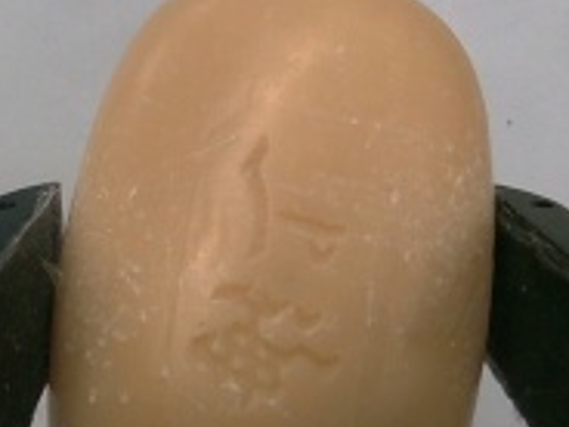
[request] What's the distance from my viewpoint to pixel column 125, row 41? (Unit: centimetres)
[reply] approximately 18 centimetres
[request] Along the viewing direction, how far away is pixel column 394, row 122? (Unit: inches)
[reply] approximately 4 inches
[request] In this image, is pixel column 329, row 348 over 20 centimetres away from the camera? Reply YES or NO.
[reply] NO
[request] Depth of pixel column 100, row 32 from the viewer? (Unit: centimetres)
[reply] approximately 18 centimetres
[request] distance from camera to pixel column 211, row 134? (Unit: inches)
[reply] approximately 3 inches
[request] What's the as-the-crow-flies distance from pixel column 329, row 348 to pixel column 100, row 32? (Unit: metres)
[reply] approximately 0.14 metres
